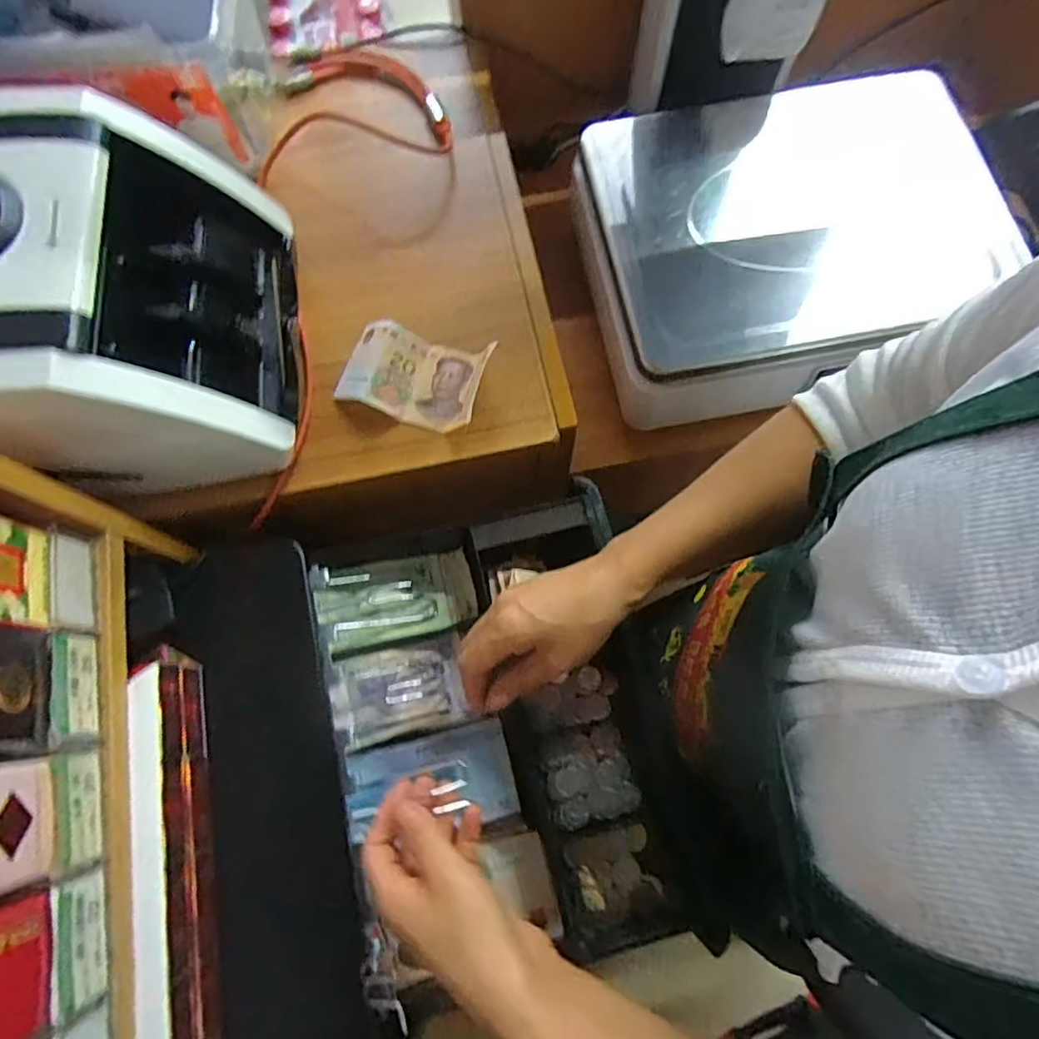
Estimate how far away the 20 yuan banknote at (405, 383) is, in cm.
45.8
